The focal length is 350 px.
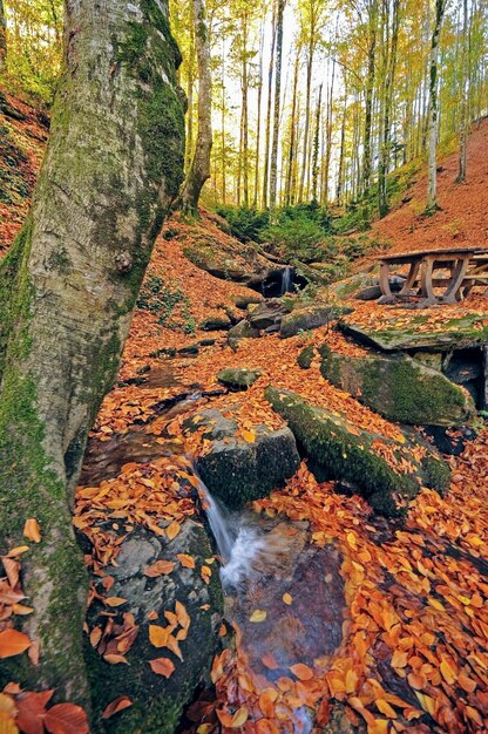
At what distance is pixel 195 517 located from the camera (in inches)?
106

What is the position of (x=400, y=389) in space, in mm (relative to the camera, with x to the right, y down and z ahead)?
(2193, 320, 4832)

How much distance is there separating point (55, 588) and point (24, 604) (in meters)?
0.12

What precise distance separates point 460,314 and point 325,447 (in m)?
3.60

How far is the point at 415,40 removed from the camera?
804 inches

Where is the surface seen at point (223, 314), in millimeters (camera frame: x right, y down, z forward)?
(-618, -1572, 10391)

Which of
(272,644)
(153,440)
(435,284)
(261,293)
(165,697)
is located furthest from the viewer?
(261,293)

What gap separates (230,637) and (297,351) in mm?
4516

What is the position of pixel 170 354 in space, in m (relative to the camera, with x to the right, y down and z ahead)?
(-1.56, -0.26, 7.34)

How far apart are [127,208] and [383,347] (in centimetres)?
422

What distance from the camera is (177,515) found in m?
2.58

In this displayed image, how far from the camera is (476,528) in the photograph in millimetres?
3674

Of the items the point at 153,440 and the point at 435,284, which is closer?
the point at 153,440

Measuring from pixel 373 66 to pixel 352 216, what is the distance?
735cm

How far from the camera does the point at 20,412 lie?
6.12 feet

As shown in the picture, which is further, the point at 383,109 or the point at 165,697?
the point at 383,109

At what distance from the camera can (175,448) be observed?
11.4 ft

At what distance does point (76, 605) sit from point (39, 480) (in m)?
0.61

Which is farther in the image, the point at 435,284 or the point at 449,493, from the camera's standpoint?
the point at 435,284

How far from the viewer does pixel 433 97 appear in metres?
13.5

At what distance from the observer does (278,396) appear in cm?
429

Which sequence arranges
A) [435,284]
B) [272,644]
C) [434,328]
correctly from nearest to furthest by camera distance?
[272,644]
[434,328]
[435,284]

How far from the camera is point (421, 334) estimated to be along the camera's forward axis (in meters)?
5.21
